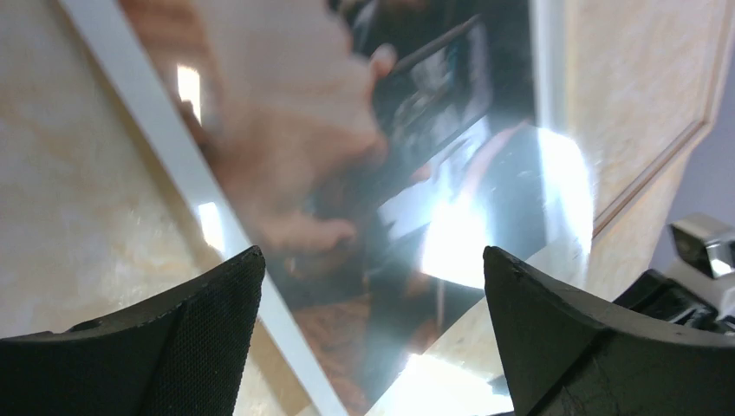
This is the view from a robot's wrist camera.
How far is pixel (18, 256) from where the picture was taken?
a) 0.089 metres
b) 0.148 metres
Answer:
b
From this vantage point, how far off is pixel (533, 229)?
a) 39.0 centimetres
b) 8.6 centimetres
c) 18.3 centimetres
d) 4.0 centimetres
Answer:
a
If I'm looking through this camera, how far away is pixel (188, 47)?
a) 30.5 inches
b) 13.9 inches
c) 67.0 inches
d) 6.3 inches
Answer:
d
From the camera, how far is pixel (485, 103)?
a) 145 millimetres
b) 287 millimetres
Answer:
b
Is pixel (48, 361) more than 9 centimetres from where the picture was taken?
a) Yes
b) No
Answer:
b
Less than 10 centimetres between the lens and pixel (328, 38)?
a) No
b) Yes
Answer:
a
